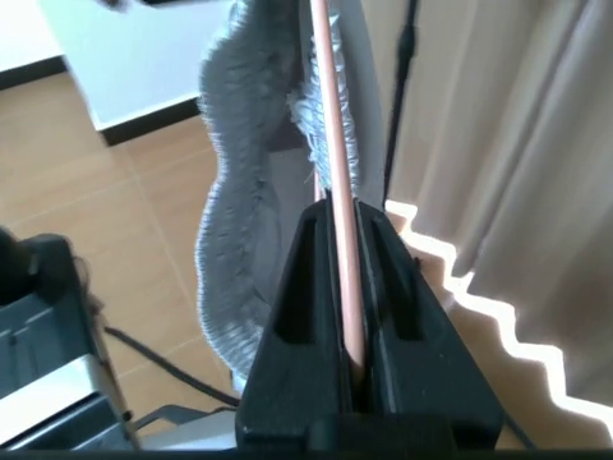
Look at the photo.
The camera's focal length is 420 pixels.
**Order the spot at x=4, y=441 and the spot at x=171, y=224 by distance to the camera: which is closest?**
the spot at x=4, y=441

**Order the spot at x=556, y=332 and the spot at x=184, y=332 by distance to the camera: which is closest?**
the spot at x=556, y=332

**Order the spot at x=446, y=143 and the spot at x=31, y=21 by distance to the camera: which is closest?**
the spot at x=446, y=143

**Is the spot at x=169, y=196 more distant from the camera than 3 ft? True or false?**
true

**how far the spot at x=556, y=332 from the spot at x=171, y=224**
4 ft

